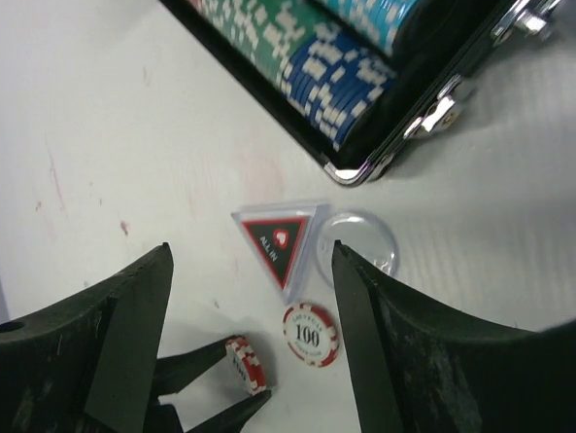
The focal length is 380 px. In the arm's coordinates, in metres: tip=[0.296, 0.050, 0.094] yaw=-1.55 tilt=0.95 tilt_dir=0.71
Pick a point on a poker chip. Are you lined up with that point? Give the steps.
Poker chip: pixel (309, 326)
Going straight down, the gripper lands at: (355, 215)
Gap right in the picture ≈ -0.031 m
Gap up in the picture ≈ -0.076 m
Picture right, in the arm's axes = (cos(yaw), sin(yaw)) = (cos(-1.55), sin(-1.55)) = (0.021, -1.000)
Picture up, in the arm's axes = (-sin(yaw), cos(yaw)) = (1.000, 0.021)
Move = gap right × picture right + gap up × picture up = -0.031 × (0.021, -1.000) + (-0.076) × (1.000, 0.021) = (-0.077, 0.029) m
Goal = tip + move = (0.296, 0.050) + (-0.077, 0.029) = (0.219, 0.079) m
Distance to move = √((-0.077)² + 0.029²) = 0.082 m
Lined up (within 0.02 m)? 0.082 ≥ 0.02, so no
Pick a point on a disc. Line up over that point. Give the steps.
Disc: pixel (358, 231)
Going straight down, the gripper lands at: (355, 215)
Gap right in the picture ≈ 0.002 m
Gap up in the picture ≈ -0.008 m
Picture right, in the arm's axes = (cos(yaw), sin(yaw)) = (cos(-1.55), sin(-1.55)) = (0.021, -1.000)
Picture up, in the arm's axes = (-sin(yaw), cos(yaw)) = (1.000, 0.021)
Move = gap right × picture right + gap up × picture up = 0.002 × (0.021, -1.000) + (-0.008) × (1.000, 0.021) = (-0.008, -0.002) m
Goal = tip + move = (0.296, 0.050) + (-0.008, -0.002) = (0.288, 0.048) m
Distance to move = √((-0.008)² + (-0.002)²) = 0.008 m
Lined up already (within 0.02 m)? 0.008 < 0.02, so yes
